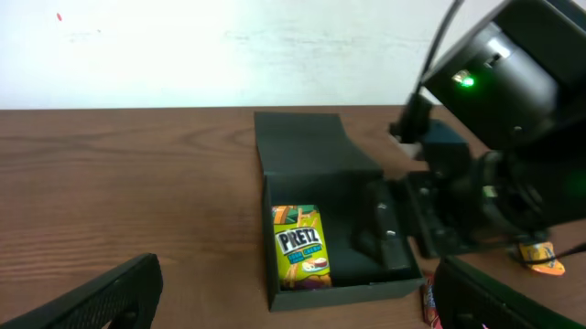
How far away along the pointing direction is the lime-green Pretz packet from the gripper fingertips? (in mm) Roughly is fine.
277 mm
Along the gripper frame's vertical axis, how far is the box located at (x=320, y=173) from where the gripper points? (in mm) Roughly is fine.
down by 149 mm
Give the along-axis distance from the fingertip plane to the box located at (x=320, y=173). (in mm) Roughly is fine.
353 mm
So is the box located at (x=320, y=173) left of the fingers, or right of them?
right
